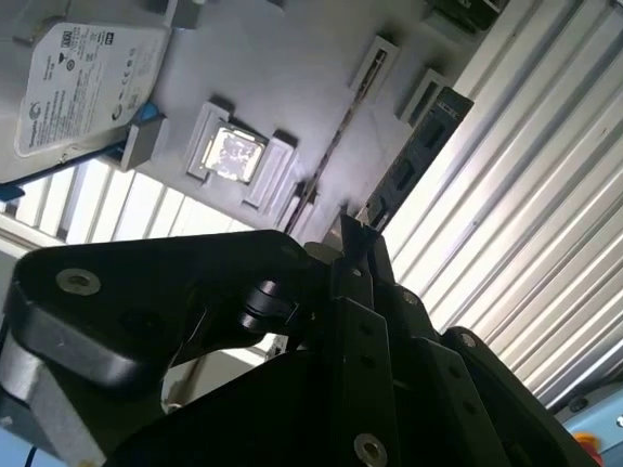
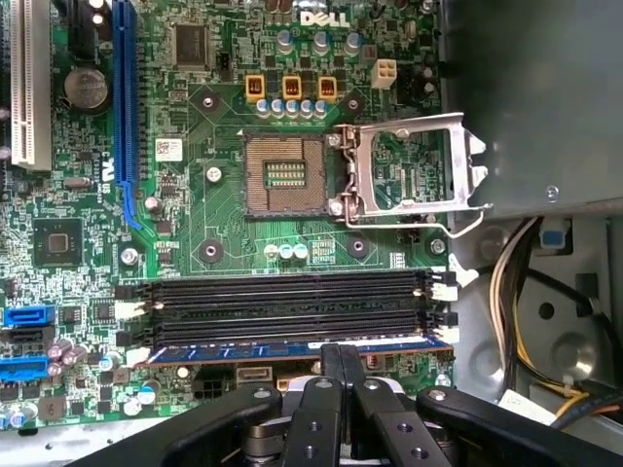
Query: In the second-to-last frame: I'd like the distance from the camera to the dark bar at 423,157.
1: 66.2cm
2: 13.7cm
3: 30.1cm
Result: 2: 13.7cm
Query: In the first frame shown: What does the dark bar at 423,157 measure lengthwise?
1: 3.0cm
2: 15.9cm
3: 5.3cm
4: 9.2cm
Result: 3: 5.3cm
